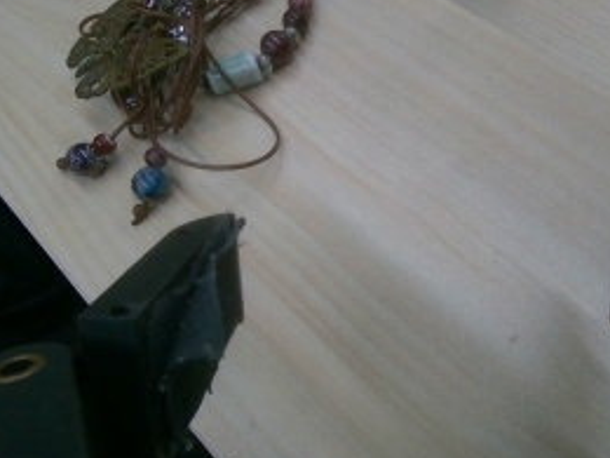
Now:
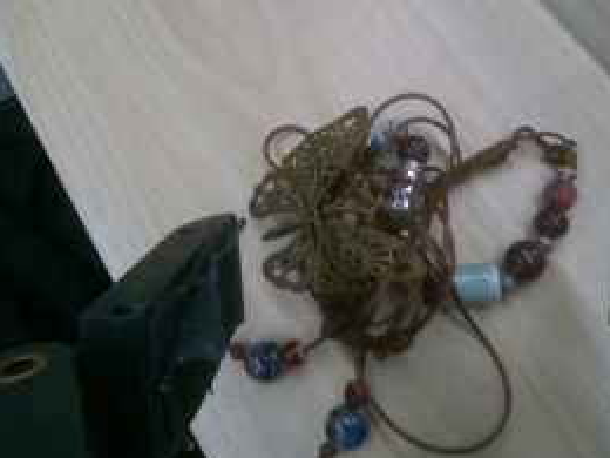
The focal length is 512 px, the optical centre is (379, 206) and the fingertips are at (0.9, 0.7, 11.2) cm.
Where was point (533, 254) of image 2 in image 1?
[281, 38]
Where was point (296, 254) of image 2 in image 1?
[98, 73]
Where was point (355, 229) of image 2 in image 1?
[141, 44]
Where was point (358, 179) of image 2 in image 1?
[143, 14]
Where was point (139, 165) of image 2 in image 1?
out of view
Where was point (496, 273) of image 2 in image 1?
[252, 54]
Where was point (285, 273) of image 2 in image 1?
[90, 86]
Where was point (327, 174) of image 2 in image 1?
[120, 21]
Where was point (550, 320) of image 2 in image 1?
[310, 88]
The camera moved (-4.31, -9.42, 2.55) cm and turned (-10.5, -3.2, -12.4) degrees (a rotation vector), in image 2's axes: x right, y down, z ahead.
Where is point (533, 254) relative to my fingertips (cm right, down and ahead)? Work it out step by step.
Same point in image 1: (281, 38)
Lens distortion: small
With the camera's turn undone = (281, 38) rotated by (10.5, 3.2, 12.4) degrees = (355, -88)
Parallax in y = -88 − 254 = -342 px
Pixels from centre = -88 − 206 = -294 px
Depth = (focal length × move down − pixels from centre × move ahead) ÷ parallax = (512 × (-9.42) − (-294) × 2.55) ÷ (-342) = (-4823.04 − (-749.7)) ÷ (-342) = -4073.34 ÷ (-342) = 11.9 cm
Right of the camera = (x − centre x) × depth ÷ focal length = (533 − 379) × 11.9 ÷ 512 = 3.6 cm
Down from the camera = (y − centre y) × depth ÷ focal length = (254 − 206) × 11.9 ÷ 512 = 1.1 cm
From the fingertips = (right, down, depth) − fingertips = (3.6, 1.1, 11.9) − (0.9, 0.7, 11.2) = (2.7, 0.4, 0.7) cm
Between the fingers? maybe
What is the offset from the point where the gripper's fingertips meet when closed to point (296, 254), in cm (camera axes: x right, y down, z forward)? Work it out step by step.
Same point in image 1: (98, 73)
Lens distortion: small
With the camera's turn undone = (98, 73) rotated by (10.5, 3.2, 12.4) degrees = (161, -86)
Parallax in y = -86 − 254 = -340 px
Pixels from centre = -86 − 206 = -292 px
Depth = (focal length × move down − pixels from centre × move ahead) ÷ parallax = (512 × (-9.42) − (-292) × 2.55) ÷ (-340) = (-4823.04 − (-744.6)) ÷ (-340) = -4078.44 ÷ (-340) = 12.0 cm
Right of the camera = (x − centre x) × depth ÷ focal length = (296 − 379) × 12.0 ÷ 512 = -1.9 cm
Down from the camera = (y − centre y) × depth ÷ focal length = (254 − 206) × 12.0 ÷ 512 = 1.1 cm
From the fingertips = (right, down, depth) − fingertips = (-1.9, 1.1, 12.0) − (0.9, 0.7, 11.2) = (-2.8, 0.4, 0.8) cm
Between the fingers? maybe
